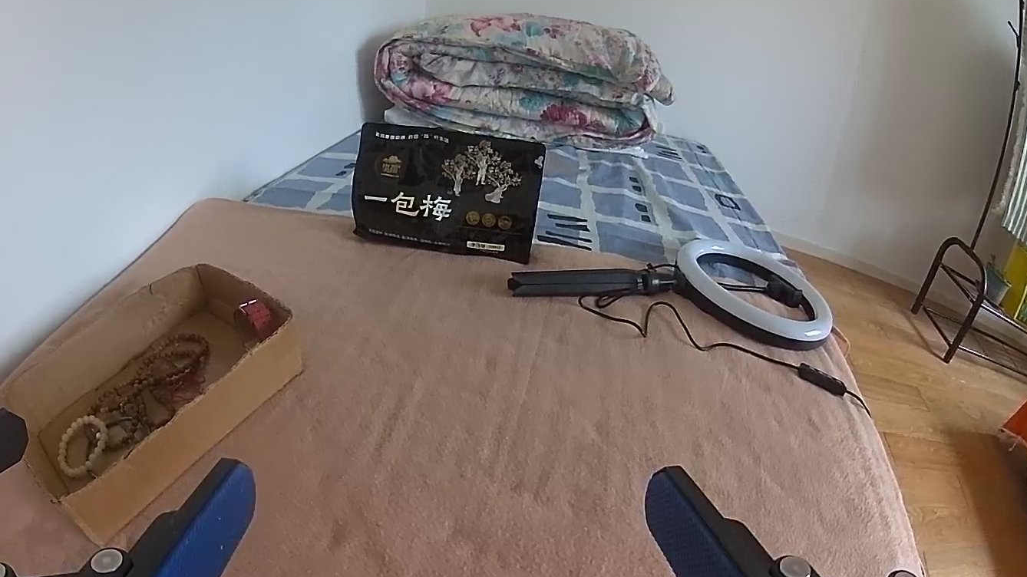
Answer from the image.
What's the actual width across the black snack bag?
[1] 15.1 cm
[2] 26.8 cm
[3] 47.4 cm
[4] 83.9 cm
[1]
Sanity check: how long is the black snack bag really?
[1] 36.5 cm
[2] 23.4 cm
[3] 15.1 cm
[2]
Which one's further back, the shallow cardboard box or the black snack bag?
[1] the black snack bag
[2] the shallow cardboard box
[1]
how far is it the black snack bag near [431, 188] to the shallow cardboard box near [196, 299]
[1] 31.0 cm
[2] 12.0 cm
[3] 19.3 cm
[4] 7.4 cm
[1]
